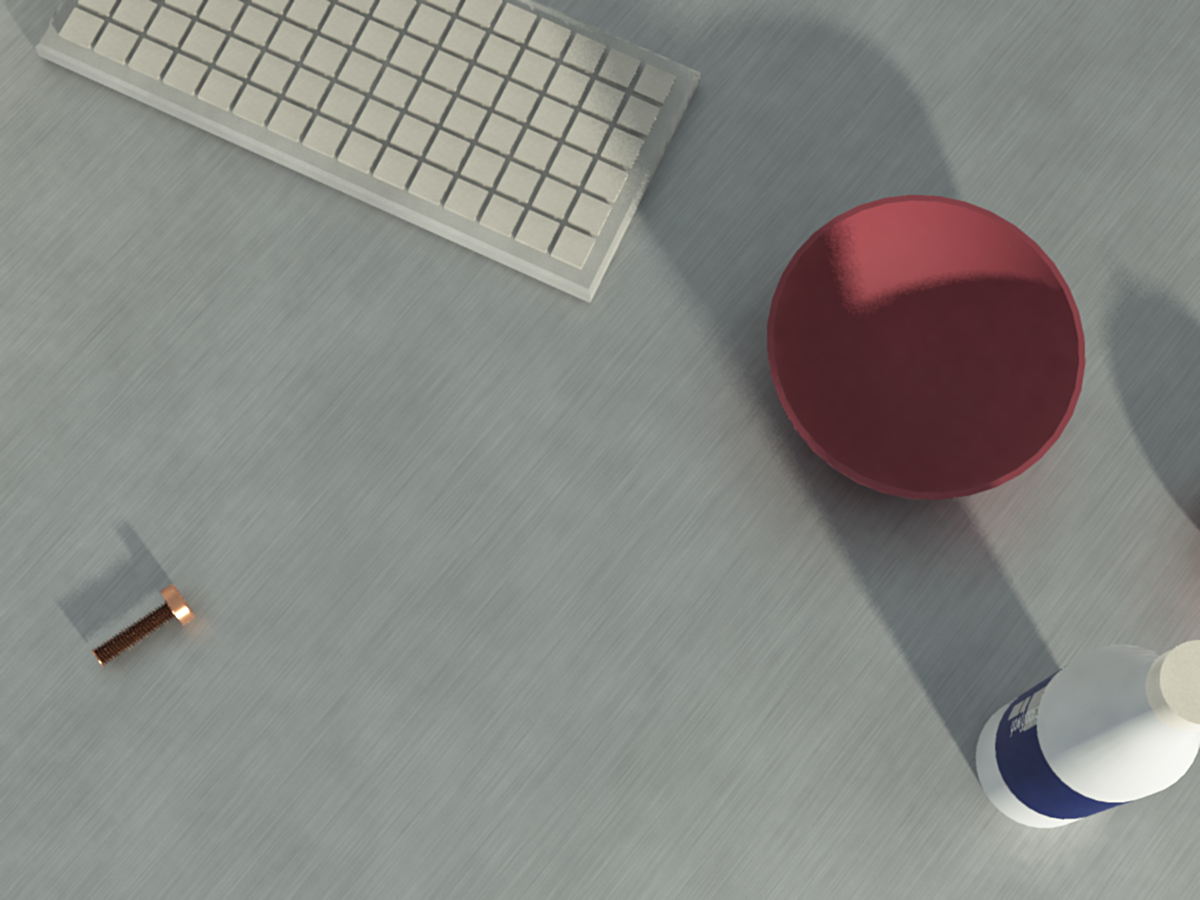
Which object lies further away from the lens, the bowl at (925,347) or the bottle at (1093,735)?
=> bowl
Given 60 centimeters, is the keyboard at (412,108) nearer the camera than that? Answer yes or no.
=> no
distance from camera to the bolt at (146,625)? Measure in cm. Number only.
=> 92.4
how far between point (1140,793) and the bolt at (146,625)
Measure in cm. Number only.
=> 44.0
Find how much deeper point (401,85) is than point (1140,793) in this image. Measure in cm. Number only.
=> 20.3
